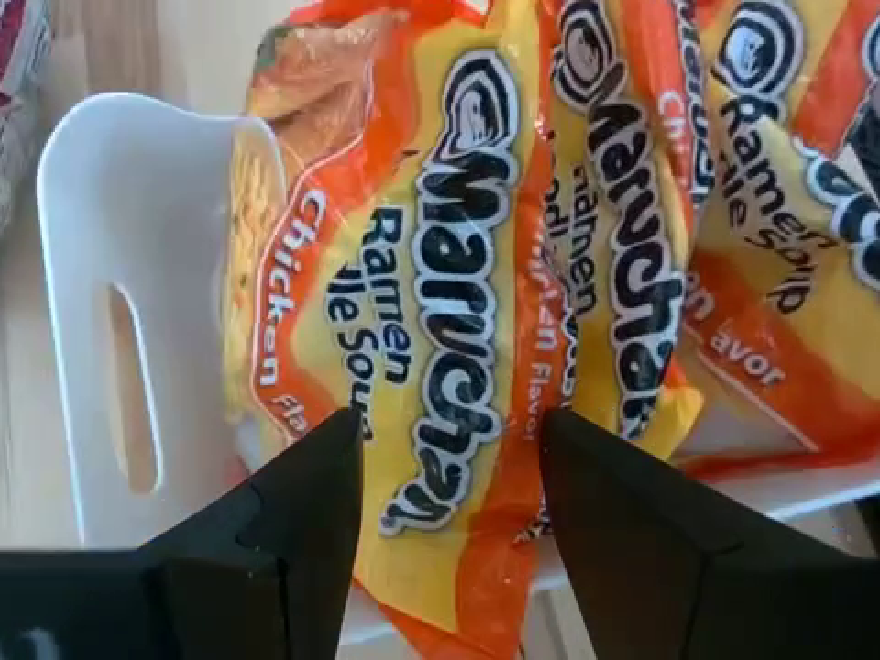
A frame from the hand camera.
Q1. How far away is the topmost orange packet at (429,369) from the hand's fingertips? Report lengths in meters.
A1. Approximately 0.016 meters.

